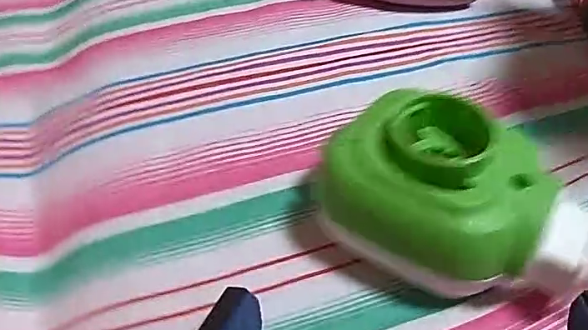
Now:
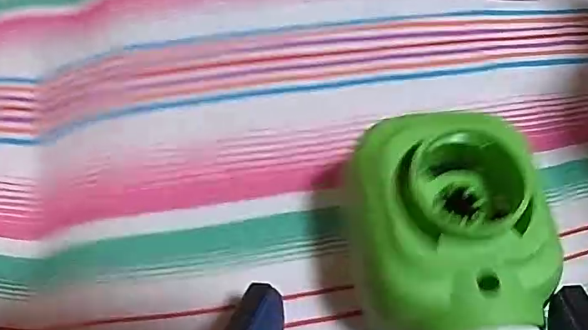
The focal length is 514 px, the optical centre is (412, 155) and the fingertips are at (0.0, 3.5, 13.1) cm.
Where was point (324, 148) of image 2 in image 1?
[301, 139]
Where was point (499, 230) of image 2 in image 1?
[478, 168]
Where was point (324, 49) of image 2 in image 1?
[287, 66]
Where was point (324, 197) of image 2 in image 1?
[306, 175]
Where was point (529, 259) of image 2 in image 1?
[510, 189]
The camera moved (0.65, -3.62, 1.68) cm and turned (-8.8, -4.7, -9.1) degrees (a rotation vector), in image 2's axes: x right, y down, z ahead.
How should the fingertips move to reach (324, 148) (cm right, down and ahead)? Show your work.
In image 1: (301, 139)
Lens distortion: small
Without the rotation = (301, 139) rotated by (8.8, 4.7, 9.1) degrees = (353, 46)
Shift in y = 46 − 148 = -102 px
Pixels from centre = 46 − 155 = -109 px
Depth = (focal length × move down − pixels from centre × move ahead) ÷ shift = (514 × (-3.62) − (-109) × 1.68) ÷ (-102) = (-1860.68 − (-183.12)) ÷ (-102) = -1677.56 ÷ (-102) = 16.4 cm
Right of the camera = (x − centre x) × depth ÷ focal length = (324 − 412) × 16.4 ÷ 514 = -2.8 cm
Down from the camera = (y − centre y) × depth ÷ focal length = (148 − 155) × 16.4 ÷ 514 = -0.2 cm
Offset = (right, down, depth) − fingertips = (-2.8, -0.2, 16.4) − (0.0, 3.5, 13.1) = (-2.8, -3.7, 3.3) cm
Between the fingers? no
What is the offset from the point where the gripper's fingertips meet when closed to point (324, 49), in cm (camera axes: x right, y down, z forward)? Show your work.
In image 1: (287, 66)
Lens distortion: small
Without the rotation = (287, 66) rotated by (8.8, 4.7, 9.1) degrees = (349, -32)
Shift in y = -32 − 49 = -81 px
Pixels from centre = -32 − 155 = -187 px
Depth = (focal length × move down − pixels from centre × move ahead) ÷ shift = (514 × (-3.62) − (-187) × 1.68) ÷ (-81) = (-1860.68 − (-314.16)) ÷ (-81) = -1546.52 ÷ (-81) = 19.1 cm
Right of the camera ≈ -3.4 cm
Down from the camera ≈ -4.1 cm
Offset = (right, down, depth) − fingertips = (-3.4, -4.1, 19.1) − (0.0, 3.5, 13.1) = (-3.4, -7.6, 6.0) cm
Between the fingers? no
